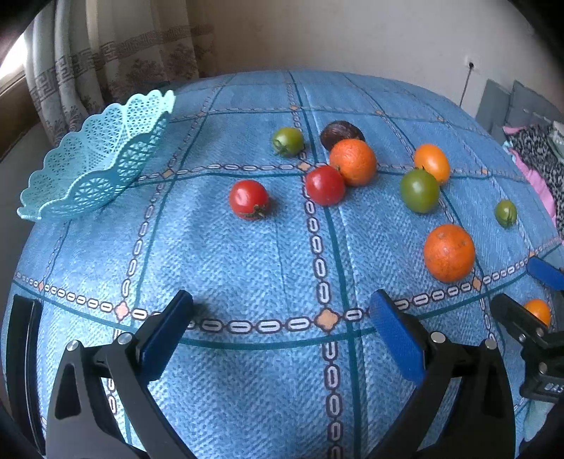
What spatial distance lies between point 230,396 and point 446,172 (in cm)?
23.7

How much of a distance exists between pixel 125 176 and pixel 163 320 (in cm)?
12.7

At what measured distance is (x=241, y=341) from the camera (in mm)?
104

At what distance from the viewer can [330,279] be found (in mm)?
124

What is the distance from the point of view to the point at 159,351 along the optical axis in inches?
2.67

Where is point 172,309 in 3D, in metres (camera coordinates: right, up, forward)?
(-0.050, -0.036, 0.088)

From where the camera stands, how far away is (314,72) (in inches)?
15.71

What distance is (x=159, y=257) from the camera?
5.12 inches

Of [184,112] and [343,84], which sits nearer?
[184,112]

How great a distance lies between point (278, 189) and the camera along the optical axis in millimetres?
168

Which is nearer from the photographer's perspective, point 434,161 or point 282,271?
point 282,271

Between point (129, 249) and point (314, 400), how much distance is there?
15.5cm

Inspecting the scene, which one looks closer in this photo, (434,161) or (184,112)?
(434,161)

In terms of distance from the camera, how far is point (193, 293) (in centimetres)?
11.8

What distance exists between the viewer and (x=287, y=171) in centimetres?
18.0

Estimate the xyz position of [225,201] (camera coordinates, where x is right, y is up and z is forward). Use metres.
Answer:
(-0.041, 0.023, 0.159)

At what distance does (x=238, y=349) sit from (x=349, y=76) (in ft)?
1.795

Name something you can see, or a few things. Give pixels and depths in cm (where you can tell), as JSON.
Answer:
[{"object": "turquoise basket", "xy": [95, 169]}, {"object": "counter", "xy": [247, 268], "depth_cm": 12.9}]
